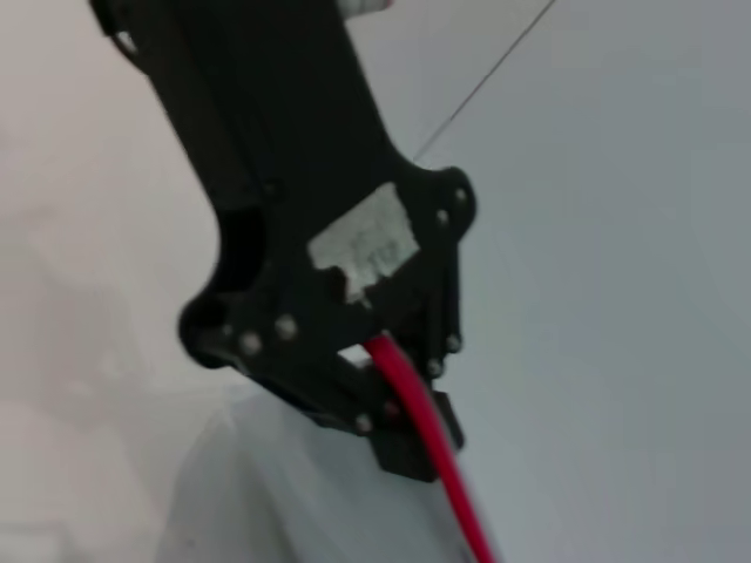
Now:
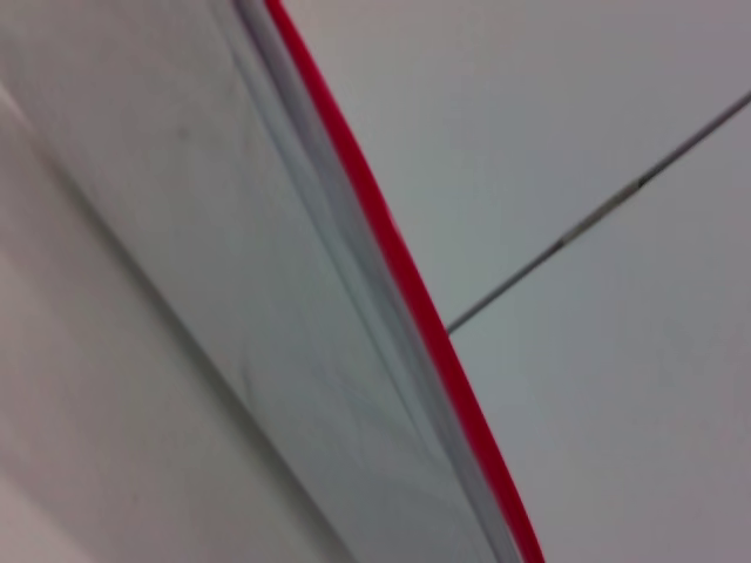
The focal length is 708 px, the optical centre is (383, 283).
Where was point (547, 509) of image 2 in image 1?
out of view
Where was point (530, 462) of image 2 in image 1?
out of view
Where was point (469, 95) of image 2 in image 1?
[633, 480]
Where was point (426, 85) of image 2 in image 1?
[589, 460]
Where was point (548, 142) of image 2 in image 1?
[715, 544]
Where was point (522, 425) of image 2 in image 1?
out of view
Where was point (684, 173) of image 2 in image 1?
out of view
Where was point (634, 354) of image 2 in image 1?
out of view
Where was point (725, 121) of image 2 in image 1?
out of view
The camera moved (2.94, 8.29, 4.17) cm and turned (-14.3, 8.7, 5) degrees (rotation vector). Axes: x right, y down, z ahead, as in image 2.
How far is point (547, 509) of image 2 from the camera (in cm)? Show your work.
Same point in image 1: out of view, so can't triangulate
Depth by eye ≈ 34.1 cm
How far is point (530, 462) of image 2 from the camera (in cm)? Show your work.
Same point in image 1: out of view, so can't triangulate
Depth by eye ≈ 34.3 cm
